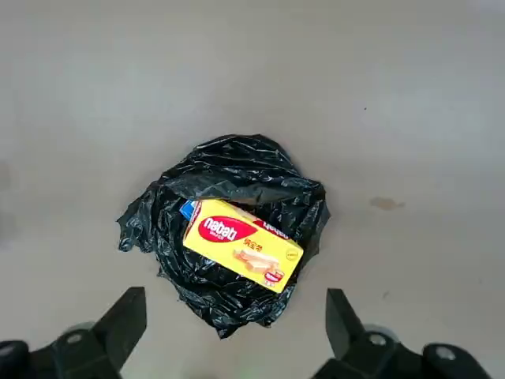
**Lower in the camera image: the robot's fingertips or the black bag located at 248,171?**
the robot's fingertips

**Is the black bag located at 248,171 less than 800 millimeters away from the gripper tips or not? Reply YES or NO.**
YES

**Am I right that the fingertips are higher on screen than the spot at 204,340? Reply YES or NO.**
YES

